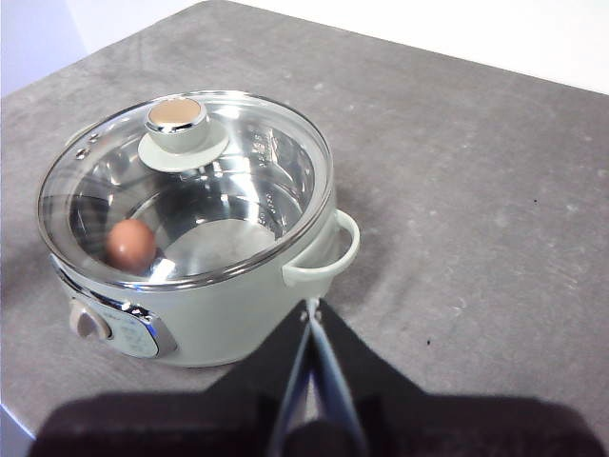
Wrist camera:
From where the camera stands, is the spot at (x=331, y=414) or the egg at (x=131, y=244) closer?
The spot at (x=331, y=414).
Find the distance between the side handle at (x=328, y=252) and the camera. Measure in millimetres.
350 mm.
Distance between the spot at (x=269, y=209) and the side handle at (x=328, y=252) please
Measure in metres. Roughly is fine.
0.14 m.
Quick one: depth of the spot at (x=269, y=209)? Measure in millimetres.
470 mm.
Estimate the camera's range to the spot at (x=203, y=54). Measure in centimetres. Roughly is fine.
79 cm.
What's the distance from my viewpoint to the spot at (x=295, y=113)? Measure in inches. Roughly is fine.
16 in.
